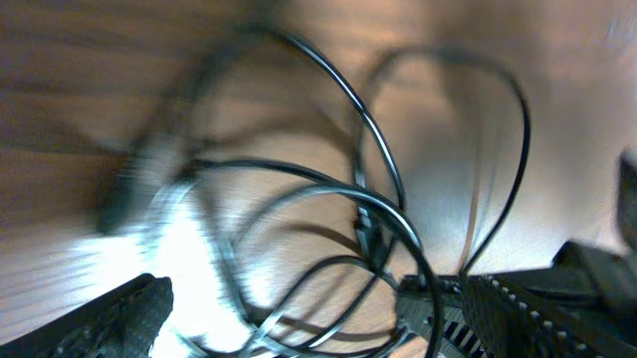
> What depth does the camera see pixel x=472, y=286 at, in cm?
About 14.2 cm
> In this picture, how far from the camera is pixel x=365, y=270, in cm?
About 18.8 cm
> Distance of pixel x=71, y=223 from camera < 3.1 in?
No
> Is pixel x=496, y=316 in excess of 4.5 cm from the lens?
Yes
